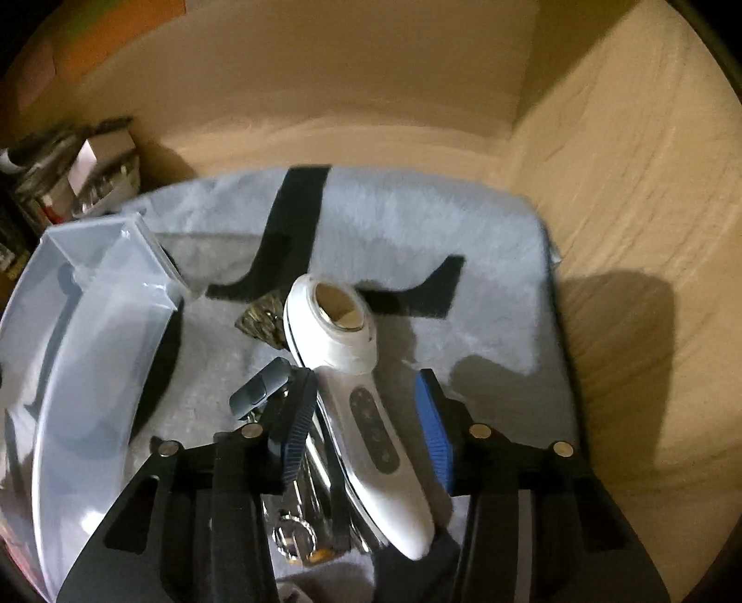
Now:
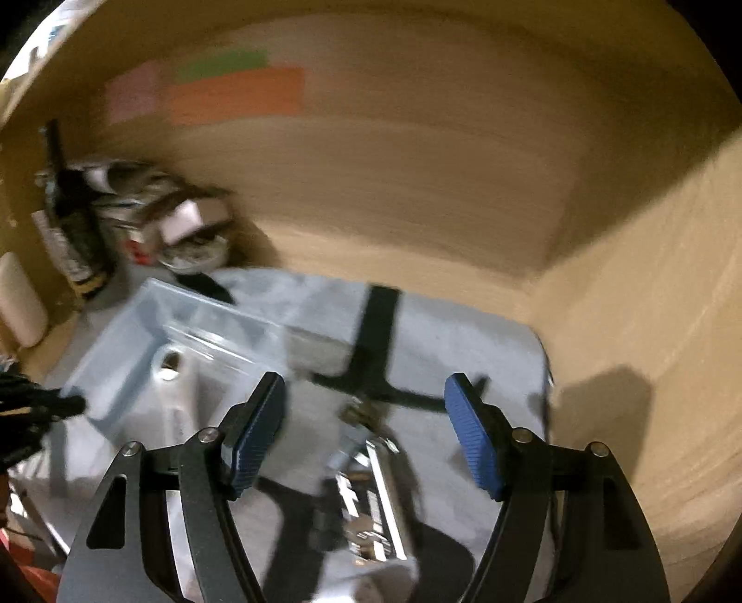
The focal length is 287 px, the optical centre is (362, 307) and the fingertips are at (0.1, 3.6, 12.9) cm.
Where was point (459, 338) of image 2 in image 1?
[412, 208]
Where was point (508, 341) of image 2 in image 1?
[485, 209]
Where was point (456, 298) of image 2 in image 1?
[403, 163]
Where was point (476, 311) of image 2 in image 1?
[434, 176]
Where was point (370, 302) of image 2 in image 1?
[290, 185]
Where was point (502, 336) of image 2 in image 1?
[474, 201]
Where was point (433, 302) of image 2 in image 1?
[373, 172]
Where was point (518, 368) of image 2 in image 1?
[503, 242]
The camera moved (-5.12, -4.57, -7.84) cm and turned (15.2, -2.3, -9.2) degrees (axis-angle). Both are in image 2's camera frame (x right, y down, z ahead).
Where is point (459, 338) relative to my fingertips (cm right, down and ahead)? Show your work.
Match in image 1: (412, 208)
Lens distortion: too large to triangulate
Depth ≈ 30.1 cm
Right of the camera ≈ 10.7 cm
Down from the camera ≈ 3.4 cm
From the fingertips = (right, down, depth) - fingertips = (10.7, 3.4, 30.1) - (0.1, 3.6, 12.9) = (10.6, -0.2, 17.2) cm
Would the fingertips close on that exact spot? no
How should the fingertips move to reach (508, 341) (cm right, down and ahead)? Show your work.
Match in image 1: (485, 209)
Lens distortion: too large to triangulate
Depth ≈ 28.2 cm
Right of the camera ≈ 16.0 cm
Down from the camera ≈ 3.7 cm
From the fingertips = (right, down, depth) - fingertips = (16.0, 3.7, 28.2) - (0.1, 3.6, 12.9) = (15.9, 0.1, 15.3) cm
Would the fingertips close on that exact spot? no
